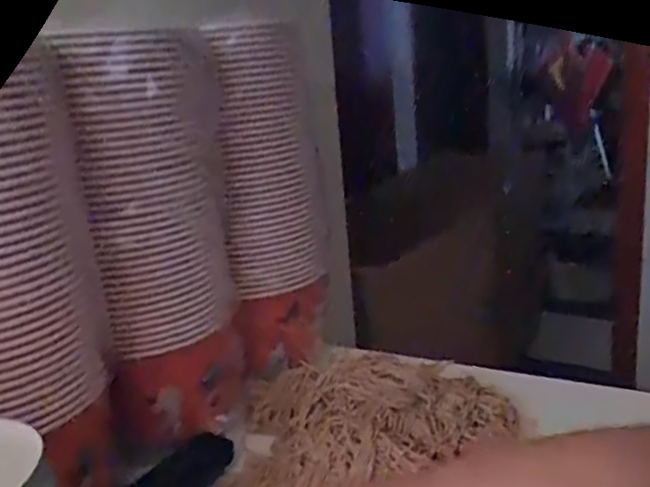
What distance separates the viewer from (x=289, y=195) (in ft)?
2.428

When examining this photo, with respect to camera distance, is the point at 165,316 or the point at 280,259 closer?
the point at 165,316

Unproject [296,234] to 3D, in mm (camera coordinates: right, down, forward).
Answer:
(-35, -11, 766)

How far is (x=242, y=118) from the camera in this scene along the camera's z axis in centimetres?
70.7

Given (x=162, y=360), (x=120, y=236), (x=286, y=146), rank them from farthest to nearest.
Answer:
(x=286, y=146), (x=162, y=360), (x=120, y=236)

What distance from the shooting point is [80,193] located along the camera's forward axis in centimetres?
54.8

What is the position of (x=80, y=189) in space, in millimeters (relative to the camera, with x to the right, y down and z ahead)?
(-210, -47, 547)

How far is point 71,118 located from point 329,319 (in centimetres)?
42.1

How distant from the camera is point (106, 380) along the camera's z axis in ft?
1.838

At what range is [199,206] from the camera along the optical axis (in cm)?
60.7

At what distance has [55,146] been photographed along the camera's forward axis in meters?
0.526

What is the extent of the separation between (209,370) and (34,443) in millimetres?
292

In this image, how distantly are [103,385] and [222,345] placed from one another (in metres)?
0.131

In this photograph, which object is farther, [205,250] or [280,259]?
[280,259]

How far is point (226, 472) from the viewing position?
639mm

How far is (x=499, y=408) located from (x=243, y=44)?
0.453 metres

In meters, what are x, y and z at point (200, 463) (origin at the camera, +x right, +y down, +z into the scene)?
(-0.122, 0.217, 0.627)

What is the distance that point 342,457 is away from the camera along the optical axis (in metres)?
0.540

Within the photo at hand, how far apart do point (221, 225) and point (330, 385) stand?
19.4cm

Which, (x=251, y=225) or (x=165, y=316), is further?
(x=251, y=225)

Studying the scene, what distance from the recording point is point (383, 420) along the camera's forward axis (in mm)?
594

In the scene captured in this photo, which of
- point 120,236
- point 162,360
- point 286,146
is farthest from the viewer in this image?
point 286,146

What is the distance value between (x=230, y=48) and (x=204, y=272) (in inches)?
9.21
